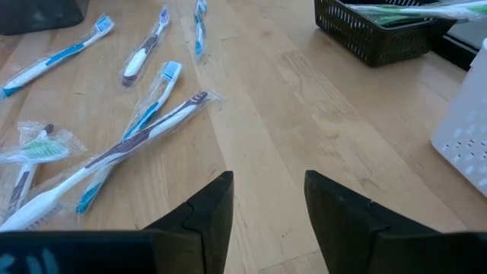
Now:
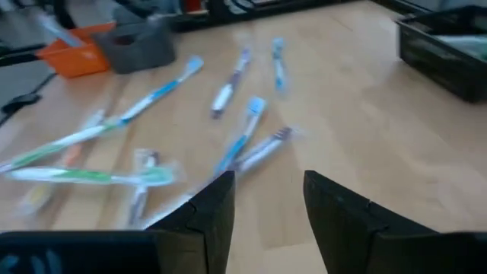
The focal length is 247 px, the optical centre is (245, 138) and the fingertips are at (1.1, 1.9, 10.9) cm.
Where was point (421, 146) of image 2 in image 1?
[328, 106]
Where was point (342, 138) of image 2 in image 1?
[257, 100]
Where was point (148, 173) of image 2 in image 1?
[32, 147]
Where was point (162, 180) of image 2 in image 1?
[53, 154]
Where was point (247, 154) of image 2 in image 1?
[157, 121]
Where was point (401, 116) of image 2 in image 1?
[313, 78]
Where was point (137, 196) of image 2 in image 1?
[21, 175]
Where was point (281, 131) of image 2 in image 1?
[196, 95]
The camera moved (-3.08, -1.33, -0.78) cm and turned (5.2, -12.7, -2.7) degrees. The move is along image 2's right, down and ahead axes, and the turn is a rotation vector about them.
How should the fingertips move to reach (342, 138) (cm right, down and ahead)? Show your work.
Same point in image 1: (257, 100)
Lens distortion: small
With the camera's turn undone = (257, 100) rotated by (-5.2, 12.7, 2.7) degrees = (314, 124)
Shift in x = 314 - 342 = -28 px
Pixels from centre = 314 - 245 = 69 px
Depth = (focal length * move right - pixels from centre * move ahead) / shift = (247 * (-3.08) - 69 * (-0.78)) / (-28) = (-760.76 - (-53.82)) / (-28) = -706.94 / (-28) = 25.2 cm
Right of the camera = (x - centre x) * depth / focal length = (342 - 245) * 25.2 / 247 = 9.9 cm
Down from the camera = (y - centre y) * depth / focal length = (138 - 138) * 25.2 / 247 = 0.0 cm
Offset = (right, down, depth) - fingertips = (9.9, 0.0, 25.2) - (1.1, 1.9, 10.9) = (8.8, -1.9, 14.3) cm
If I closed now, would that point be between the fingertips? no
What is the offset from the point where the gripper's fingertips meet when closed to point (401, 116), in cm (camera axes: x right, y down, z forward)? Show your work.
Same point in image 1: (313, 78)
Lens distortion: small
With the camera's turn undone = (313, 78) rotated by (-5.2, 12.7, 2.7) degrees = (377, 102)
Shift in x = 377 - 401 = -24 px
Pixels from centre = 377 - 245 = 132 px
Depth = (focal length * move right - pixels from centre * move ahead) / shift = (247 * (-3.08) - 132 * (-0.78)) / (-24) = (-760.76 - (-102.96)) / (-24) = -657.8 / (-24) = 27.4 cm
Right of the camera: about 17.5 cm
Down from the camera: about -2.5 cm
Offset = (right, down, depth) - fingertips = (17.5, -2.5, 27.4) - (1.1, 1.9, 10.9) = (16.4, -4.4, 16.5) cm
If I closed now, would that point be between the fingertips? no
